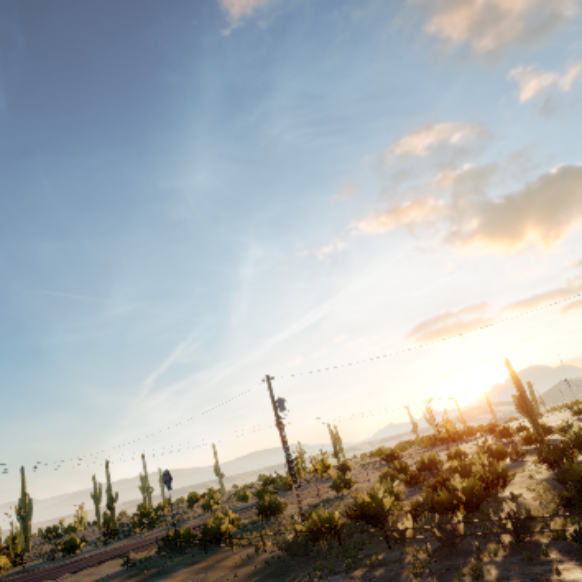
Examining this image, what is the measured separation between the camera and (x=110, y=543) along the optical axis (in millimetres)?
46761

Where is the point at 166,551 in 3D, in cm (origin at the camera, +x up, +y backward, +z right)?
(-1629, -3260, -814)

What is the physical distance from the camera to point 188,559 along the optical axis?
29325 millimetres

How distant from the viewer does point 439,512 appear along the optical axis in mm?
27251

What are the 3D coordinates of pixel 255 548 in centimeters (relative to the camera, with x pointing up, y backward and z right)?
(-1280, -2681, -217)

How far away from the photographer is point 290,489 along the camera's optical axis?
6394cm

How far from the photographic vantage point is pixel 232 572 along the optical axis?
2357 cm

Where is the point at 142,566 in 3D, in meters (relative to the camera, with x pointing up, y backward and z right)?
(-15.81, -29.71, -8.85)

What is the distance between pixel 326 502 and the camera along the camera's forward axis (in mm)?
43284

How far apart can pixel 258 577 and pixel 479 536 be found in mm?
8593

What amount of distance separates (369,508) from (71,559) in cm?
2697

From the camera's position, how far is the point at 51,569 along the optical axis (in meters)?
35.7

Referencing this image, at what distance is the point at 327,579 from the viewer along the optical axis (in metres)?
19.5

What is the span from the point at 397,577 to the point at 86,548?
39.2m

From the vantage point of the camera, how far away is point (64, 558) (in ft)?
138
